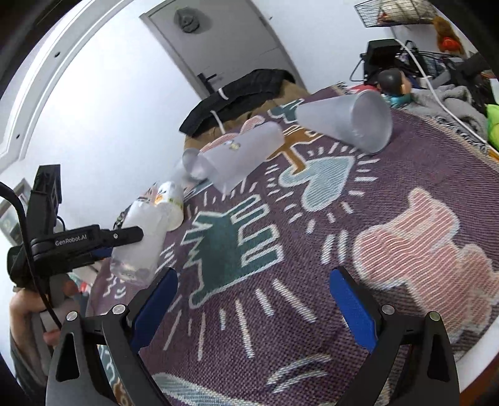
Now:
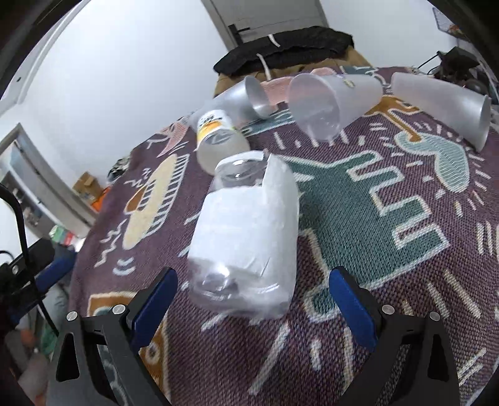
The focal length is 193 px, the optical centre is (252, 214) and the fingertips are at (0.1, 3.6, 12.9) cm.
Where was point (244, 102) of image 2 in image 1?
[184, 172]
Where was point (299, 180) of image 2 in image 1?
[205, 228]
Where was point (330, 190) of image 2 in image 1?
[217, 232]
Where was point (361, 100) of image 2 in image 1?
[252, 153]
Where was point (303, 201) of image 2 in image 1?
[202, 242]
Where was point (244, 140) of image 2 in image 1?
[178, 206]
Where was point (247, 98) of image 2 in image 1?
[185, 169]
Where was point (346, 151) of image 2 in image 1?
[238, 200]
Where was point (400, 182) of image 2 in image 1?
[263, 217]
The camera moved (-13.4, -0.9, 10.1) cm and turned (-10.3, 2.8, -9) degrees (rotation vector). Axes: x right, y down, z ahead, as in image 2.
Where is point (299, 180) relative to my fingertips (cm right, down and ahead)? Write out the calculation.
In image 1: (205, 228)
Lens distortion: small
Without the rotation = (205, 228) rotated by (10.3, -2.8, 9) degrees = (196, 185)
Shift in x = 196 − 299 = -103 px
Pixels from centre = 196 − 252 = -56 px
Depth = (focal length × move right − pixels from centre × move ahead) / shift = (193 × (-13.4) − (-56) × 10.1) / (-103) = (-2586.2 − (-565.6)) / (-103) = -2020.6 / (-103) = 19.6 cm
Right of the camera ≈ 4.9 cm
Down from the camera ≈ -3.7 cm
From the fingertips = (right, down, depth) − fingertips = (4.9, -3.7, 19.6) − (0.1, 3.6, 12.9) = (4.8, -7.3, 6.7) cm
Between the fingers? no
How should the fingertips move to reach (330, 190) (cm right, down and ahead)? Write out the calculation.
In image 1: (217, 232)
Lens distortion: small
Without the rotation = (217, 232) rotated by (10.3, -2.8, 9) degrees = (207, 191)
Shift in x = 207 − 330 = -123 px
Pixels from centre = 207 − 252 = -45 px
Depth = (focal length × move right − pixels from centre × move ahead) / shift = (193 × (-13.4) − (-45) × 10.1) / (-123) = (-2586.2 − (-454.5)) / (-123) = -2131.7 / (-123) = 17.3 cm
Right of the camera ≈ 7.5 cm
Down from the camera ≈ -2.4 cm
From the fingertips = (right, down, depth) − fingertips = (7.5, -2.4, 17.3) − (0.1, 3.6, 12.9) = (7.4, -6.0, 4.4) cm
Between the fingers? no
